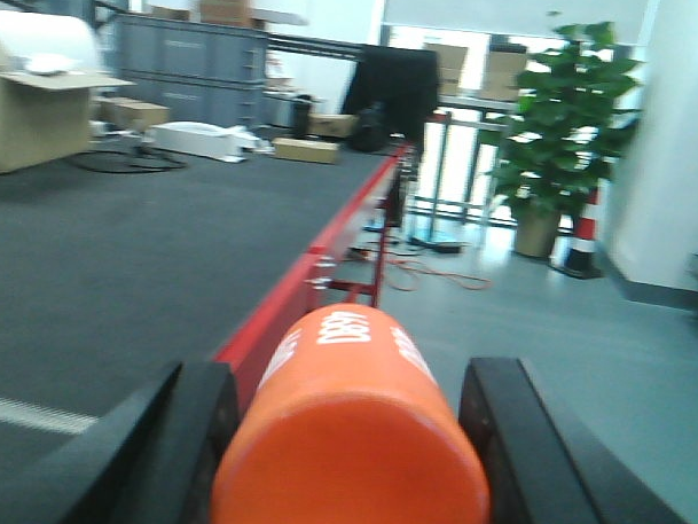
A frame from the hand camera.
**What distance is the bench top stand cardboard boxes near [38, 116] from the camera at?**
approx. 152 cm

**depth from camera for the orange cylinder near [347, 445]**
approx. 9 cm

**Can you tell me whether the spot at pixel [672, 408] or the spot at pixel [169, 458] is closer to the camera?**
the spot at pixel [169, 458]

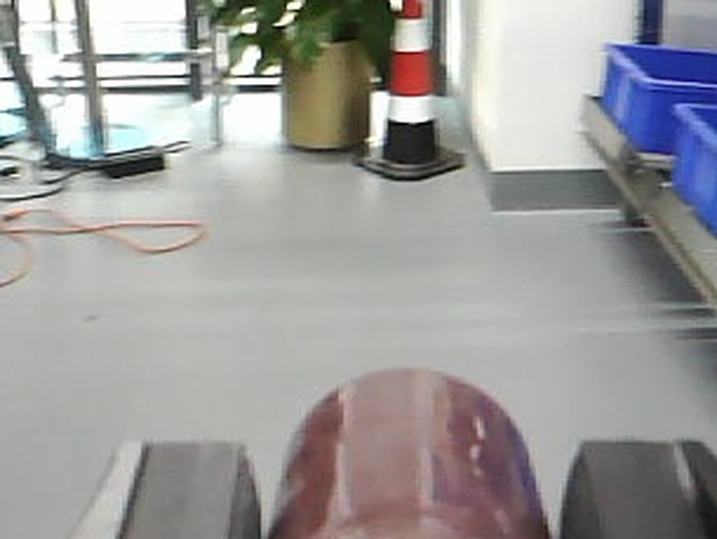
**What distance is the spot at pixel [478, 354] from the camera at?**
approx. 213 cm

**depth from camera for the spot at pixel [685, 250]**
approx. 188 cm

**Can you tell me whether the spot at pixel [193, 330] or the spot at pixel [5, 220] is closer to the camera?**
the spot at pixel [193, 330]

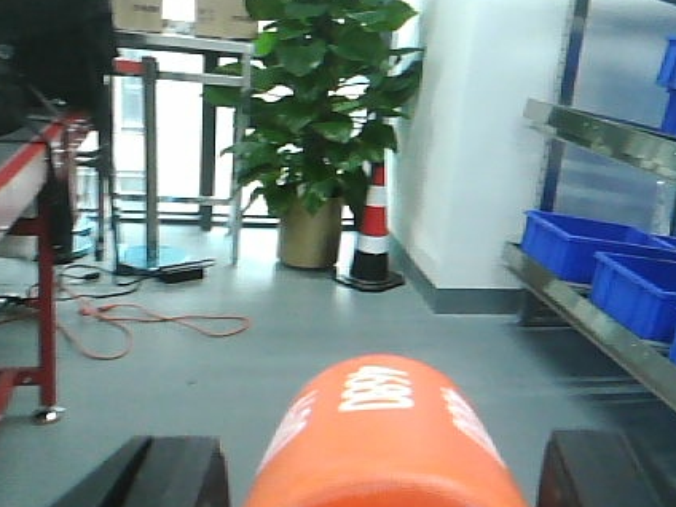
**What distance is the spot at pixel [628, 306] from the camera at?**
approx. 203 cm

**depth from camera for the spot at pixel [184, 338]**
approx. 246 cm

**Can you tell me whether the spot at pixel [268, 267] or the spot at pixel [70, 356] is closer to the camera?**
the spot at pixel [70, 356]

